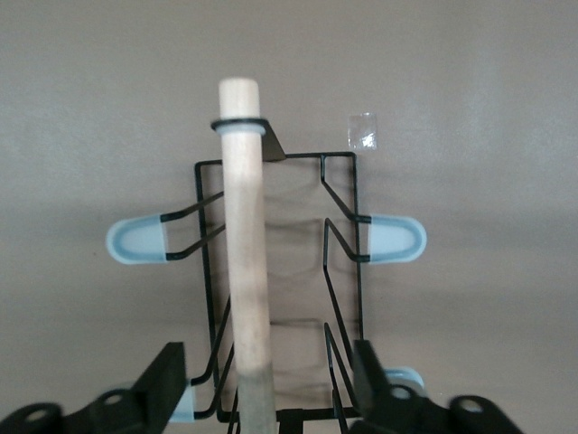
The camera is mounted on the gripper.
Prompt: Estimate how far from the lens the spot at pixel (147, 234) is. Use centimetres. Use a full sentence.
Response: The camera sees the spot at pixel (147, 234) at a depth of 14.3 centimetres.

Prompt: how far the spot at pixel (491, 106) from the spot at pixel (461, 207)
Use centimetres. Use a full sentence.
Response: Going straight from the spot at pixel (491, 106) to the spot at pixel (461, 207) covers 8.4 centimetres.

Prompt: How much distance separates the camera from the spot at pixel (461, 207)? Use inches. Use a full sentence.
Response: Looking through the camera, the spot at pixel (461, 207) is about 11.4 inches away.

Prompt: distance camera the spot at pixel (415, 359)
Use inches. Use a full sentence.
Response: The spot at pixel (415, 359) appears at a camera distance of 12.0 inches.

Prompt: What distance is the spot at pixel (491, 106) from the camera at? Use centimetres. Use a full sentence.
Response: The depth of the spot at pixel (491, 106) is 28.1 centimetres.

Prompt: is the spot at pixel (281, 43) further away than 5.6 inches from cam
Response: yes

